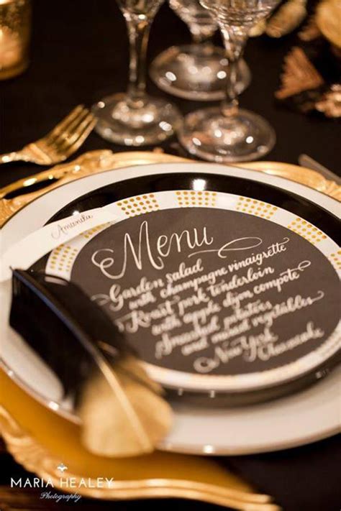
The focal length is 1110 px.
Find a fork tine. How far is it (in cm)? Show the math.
Pixel: (72, 130)
Endpoints: (56, 147), (88, 111)
Size in pixels = √((88 − 56)² + (147 − 111)²) = 48 px
True size ≈ 3.6 cm
Depth = focal length × true size / size in pixels = 1110 × 3.6 / 48 = 83.2 cm
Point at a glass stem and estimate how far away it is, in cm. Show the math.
Pixel: (137, 59)
Endpoints: (136, 107), (138, 19)
Size in pixels = √((138 − 136)² + (107 − 19)²) = 88 px
True size ≈ 6.7 cm
Depth = focal length × true size / size in pixels = 1110 × 6.7 / 88 = 84.5 cm
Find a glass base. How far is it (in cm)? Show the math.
Pixel: (196, 72)
Endpoints: (149, 68), (250, 77)
Size in pixels = √((250 − 149)² + (77 − 68)²) = 101 px
True size ≈ 8.4 cm
Depth = focal length × true size / size in pixels = 1110 × 8.4 / 101 = 92.3 cm
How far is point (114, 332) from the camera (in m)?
0.597
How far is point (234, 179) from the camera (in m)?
0.698
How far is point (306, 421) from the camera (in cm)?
58.2
